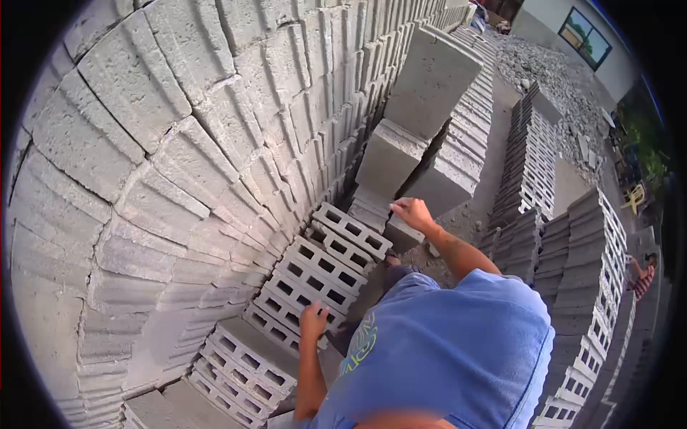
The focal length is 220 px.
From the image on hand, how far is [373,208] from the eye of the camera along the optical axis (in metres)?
1.078

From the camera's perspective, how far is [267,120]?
435 millimetres

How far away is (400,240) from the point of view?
1.340 meters

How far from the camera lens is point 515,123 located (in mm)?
1619

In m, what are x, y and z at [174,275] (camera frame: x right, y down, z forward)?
(-0.392, 0.113, 0.395)

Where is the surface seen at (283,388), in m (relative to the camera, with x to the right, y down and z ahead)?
(-0.231, 0.632, 0.664)

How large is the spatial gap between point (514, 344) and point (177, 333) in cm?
80.3

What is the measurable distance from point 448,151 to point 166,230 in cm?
89.3

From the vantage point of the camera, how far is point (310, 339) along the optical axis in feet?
1.700

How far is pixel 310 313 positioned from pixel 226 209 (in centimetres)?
36.1

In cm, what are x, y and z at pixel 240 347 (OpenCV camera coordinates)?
(-39.6, 46.8, 69.8)

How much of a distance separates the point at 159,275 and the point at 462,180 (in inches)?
37.06

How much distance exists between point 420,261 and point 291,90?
122.0cm

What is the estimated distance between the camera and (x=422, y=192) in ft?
2.701

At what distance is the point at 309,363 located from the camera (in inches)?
18.89

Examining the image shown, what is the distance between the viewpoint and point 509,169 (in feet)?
4.529

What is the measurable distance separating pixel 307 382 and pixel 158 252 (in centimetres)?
45.6

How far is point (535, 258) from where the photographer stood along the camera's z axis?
72.0 centimetres
